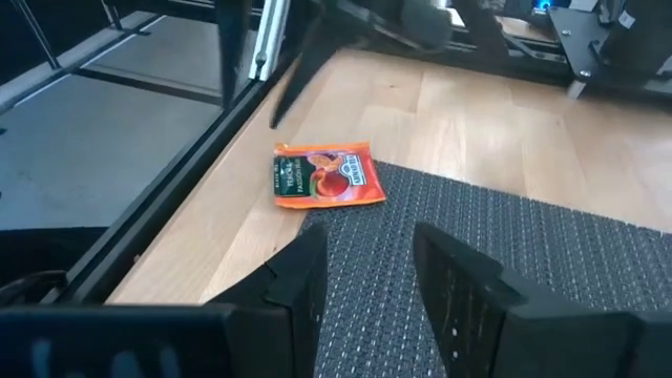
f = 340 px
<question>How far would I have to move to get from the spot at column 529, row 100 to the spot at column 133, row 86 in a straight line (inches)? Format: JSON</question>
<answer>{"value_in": 73.2}</answer>
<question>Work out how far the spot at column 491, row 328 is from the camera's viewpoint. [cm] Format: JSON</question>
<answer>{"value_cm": 6.1}</answer>
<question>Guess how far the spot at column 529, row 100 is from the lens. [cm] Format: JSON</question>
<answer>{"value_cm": 34.8}</answer>
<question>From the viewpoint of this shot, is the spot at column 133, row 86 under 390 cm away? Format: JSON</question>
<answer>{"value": true}</answer>
